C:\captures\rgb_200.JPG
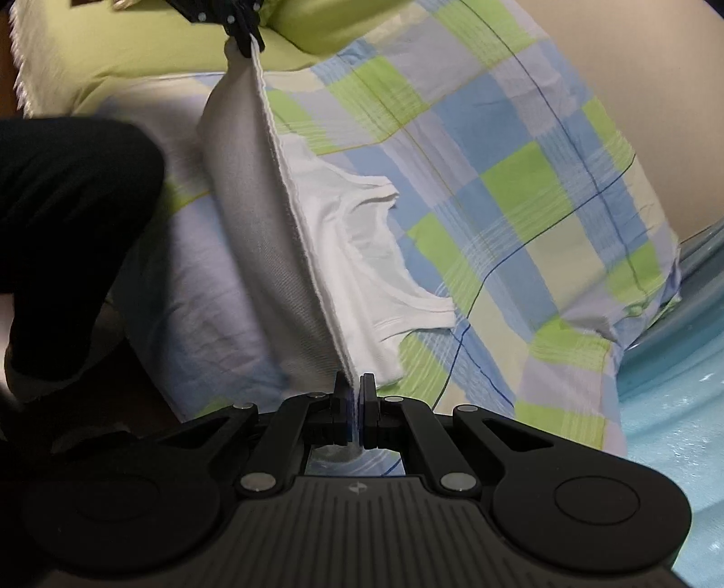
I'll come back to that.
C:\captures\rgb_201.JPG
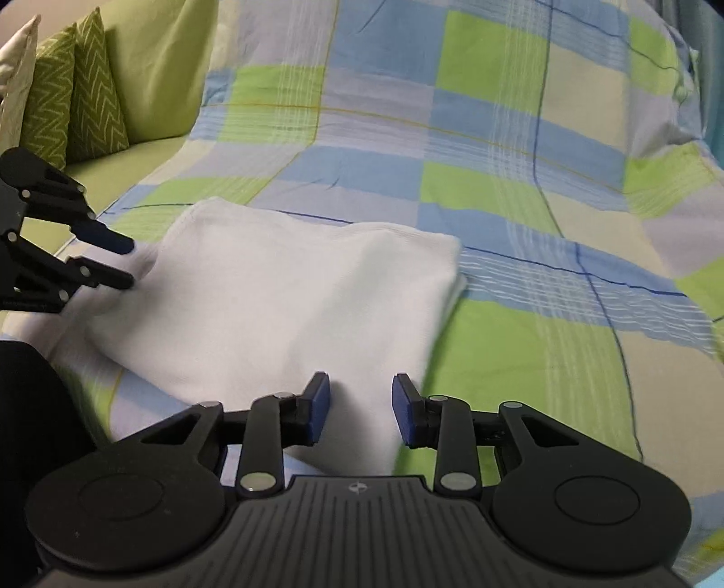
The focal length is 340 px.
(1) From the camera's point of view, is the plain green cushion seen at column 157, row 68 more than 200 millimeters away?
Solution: yes
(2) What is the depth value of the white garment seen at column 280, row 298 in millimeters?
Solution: 199 millimeters
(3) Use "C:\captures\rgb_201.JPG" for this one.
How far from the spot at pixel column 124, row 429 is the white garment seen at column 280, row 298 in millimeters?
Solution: 130 millimeters
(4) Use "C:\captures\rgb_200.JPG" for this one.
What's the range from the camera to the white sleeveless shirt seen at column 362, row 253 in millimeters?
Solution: 458 millimeters
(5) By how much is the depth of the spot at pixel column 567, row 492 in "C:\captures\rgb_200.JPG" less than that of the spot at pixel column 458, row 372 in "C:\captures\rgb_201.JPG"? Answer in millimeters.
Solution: 145 millimeters
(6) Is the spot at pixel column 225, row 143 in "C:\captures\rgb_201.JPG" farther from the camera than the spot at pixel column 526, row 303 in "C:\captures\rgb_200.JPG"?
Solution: no
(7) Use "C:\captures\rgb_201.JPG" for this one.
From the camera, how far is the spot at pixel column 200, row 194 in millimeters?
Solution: 360 millimeters
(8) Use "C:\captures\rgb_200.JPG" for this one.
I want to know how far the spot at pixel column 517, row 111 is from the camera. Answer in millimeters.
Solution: 566 millimeters
